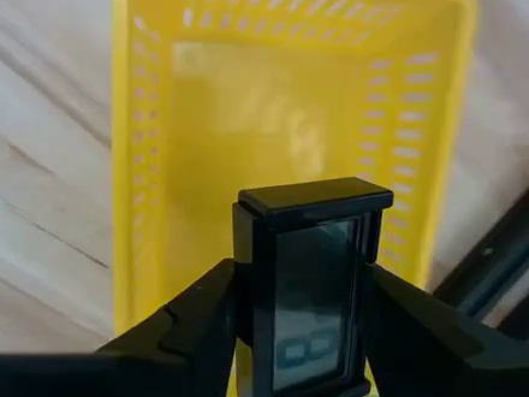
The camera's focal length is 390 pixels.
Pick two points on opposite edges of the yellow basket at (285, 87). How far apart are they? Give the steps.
True size ≈ 11.5 cm
Edge pixels: (113, 161), (449, 161)
Size in pixels = 449 − 113 = 336 px
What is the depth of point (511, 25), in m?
0.19
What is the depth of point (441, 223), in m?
0.21
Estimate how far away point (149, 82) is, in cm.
14.3
